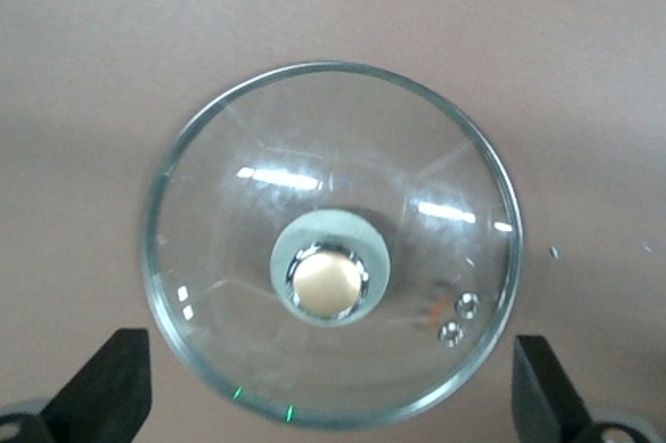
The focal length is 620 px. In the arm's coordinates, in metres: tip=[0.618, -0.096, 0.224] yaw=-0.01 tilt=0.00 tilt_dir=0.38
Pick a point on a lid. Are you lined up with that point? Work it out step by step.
Lid: at (335, 177)
Going straight down, the gripper lands at: (354, 200)
Gap right in the image ≈ -0.012 m
Gap up in the image ≈ 0.015 m
Image right, in the arm's axes = (cos(yaw), sin(yaw)) = (cos(-0.01), sin(-0.01)) = (1.000, -0.010)
Image up, in the arm's axes = (-sin(yaw), cos(yaw)) = (0.010, 1.000)
Move = gap right × image right + gap up × image up = -0.012 × (1.000, -0.010) + 0.015 × (0.010, 1.000) = (-0.012, 0.015) m
Target = tip + move = (0.618, -0.096) + (-0.012, 0.015) = (0.606, -0.081) m
Distance to move = √((-0.012)² + 0.015²) = 0.019 m
Lined up (within 0.02 m)? 0.019 < 0.02, so yes
